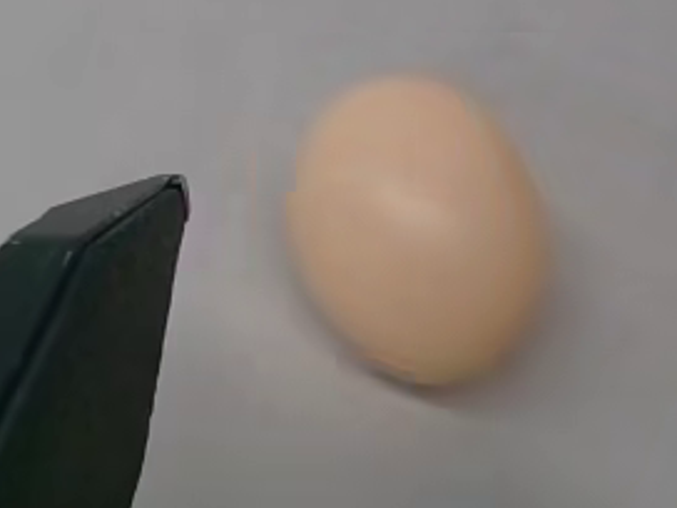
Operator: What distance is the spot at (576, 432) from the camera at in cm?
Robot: Maybe 15.8 cm.
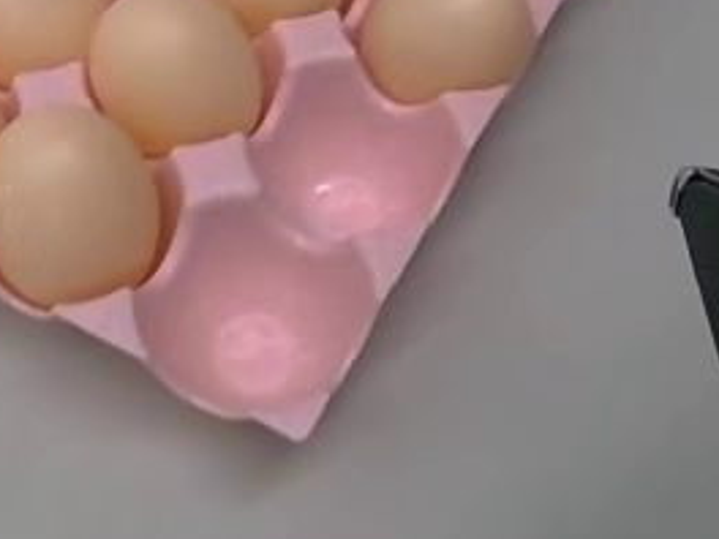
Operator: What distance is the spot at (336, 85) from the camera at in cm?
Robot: Maybe 25.7 cm.
